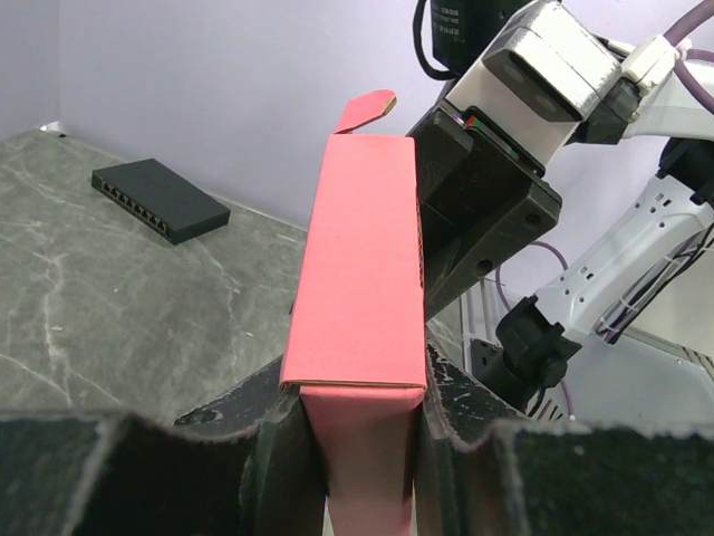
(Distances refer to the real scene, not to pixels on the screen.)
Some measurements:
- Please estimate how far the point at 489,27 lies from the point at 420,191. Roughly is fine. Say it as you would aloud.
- ten centimetres
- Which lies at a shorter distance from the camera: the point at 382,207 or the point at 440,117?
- the point at 382,207
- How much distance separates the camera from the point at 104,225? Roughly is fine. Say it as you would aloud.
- sixty-four centimetres
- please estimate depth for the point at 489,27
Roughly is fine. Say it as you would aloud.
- twenty-five centimetres
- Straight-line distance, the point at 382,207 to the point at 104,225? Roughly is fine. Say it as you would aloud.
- sixty-two centimetres
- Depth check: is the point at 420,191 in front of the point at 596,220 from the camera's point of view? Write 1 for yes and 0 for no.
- 1
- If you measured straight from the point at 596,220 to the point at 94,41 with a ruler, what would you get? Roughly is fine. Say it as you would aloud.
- eighty-three centimetres
